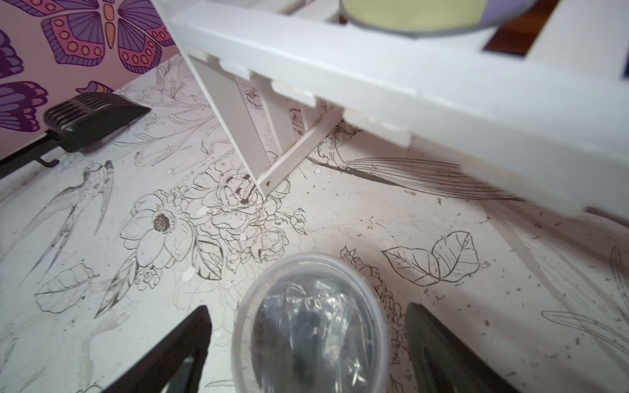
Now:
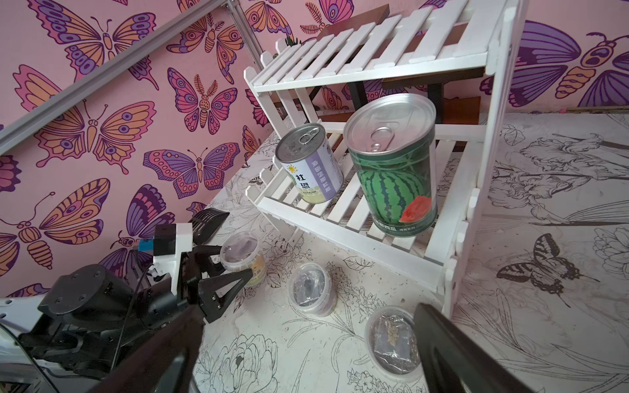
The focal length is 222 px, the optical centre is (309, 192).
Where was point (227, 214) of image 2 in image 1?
[145, 111]
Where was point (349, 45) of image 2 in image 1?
out of view
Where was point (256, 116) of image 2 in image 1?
out of view
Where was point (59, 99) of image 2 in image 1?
out of view
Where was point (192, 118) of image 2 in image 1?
out of view
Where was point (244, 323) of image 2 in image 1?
[111, 354]
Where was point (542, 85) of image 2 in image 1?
out of view
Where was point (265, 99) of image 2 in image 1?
out of view
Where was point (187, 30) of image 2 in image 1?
out of view
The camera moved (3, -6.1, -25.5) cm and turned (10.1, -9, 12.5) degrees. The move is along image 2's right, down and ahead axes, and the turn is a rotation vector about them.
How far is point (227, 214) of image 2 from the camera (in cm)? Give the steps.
Match in image 1: (145, 111)
Lens distortion: small
Corrected for the turn = (145, 111) rotated by (-10.1, 9, -12.5) degrees = (190, 187)
Parallax in x = 190 - 227 = -37 px
Pixels from centre = 190 - 309 = -119 px
Depth = (focal length * move right - pixels from centre * move ahead) / parallax = (222 * 3 - (-119) * (-25.5)) / (-37) = (666 - 3034.5) / (-37) = -2368.5 / (-37) = 64.0 cm
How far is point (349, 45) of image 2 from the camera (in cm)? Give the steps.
Match in image 1: out of view, so can't triangulate
Estimated depth ~ 25.3 cm
